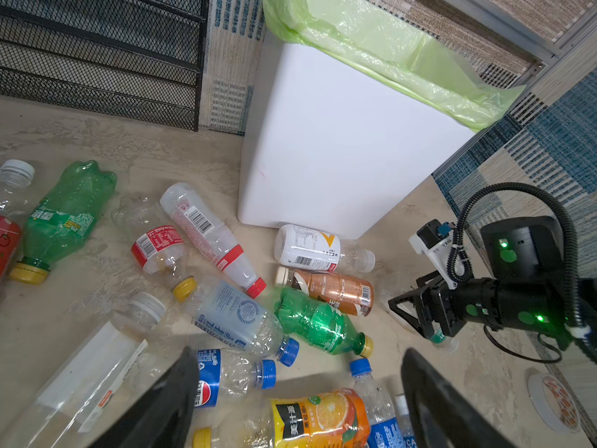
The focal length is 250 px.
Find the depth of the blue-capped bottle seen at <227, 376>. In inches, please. 11.3
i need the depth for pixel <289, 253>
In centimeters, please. 41.4
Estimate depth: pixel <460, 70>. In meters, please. 0.356
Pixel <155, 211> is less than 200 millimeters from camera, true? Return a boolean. false
